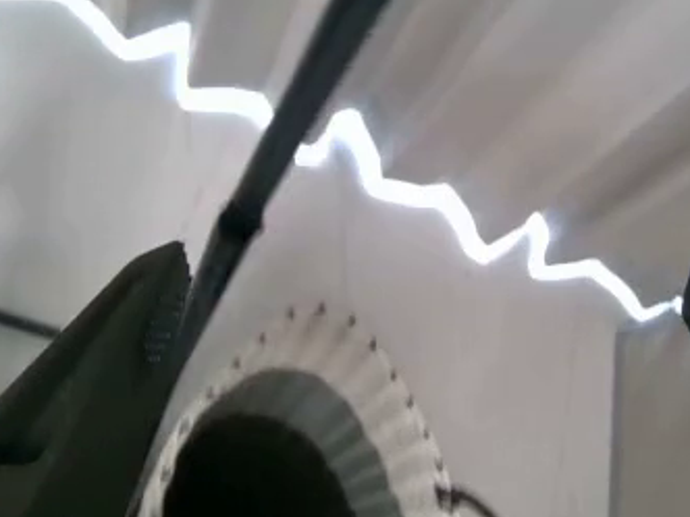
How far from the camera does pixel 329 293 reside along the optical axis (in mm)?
1276

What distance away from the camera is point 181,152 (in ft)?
4.15

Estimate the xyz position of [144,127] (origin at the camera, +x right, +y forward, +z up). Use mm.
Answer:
(-361, 1250, 236)

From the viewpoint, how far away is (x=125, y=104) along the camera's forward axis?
1.24 m

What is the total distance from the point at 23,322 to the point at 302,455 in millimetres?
478

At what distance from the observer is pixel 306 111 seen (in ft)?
1.13

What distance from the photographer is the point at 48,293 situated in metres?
1.09

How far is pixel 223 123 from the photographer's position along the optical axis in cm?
130.4

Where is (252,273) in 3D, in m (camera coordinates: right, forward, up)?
(-0.165, 1.232, -0.027)

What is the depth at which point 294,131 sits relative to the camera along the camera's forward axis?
358mm

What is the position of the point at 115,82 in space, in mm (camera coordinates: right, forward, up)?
(-410, 1242, 316)

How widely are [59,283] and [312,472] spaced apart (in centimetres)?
50.8

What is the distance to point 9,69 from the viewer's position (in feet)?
3.86

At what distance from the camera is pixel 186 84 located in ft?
4.22

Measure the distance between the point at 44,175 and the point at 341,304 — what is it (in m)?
0.56

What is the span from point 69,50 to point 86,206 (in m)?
0.28
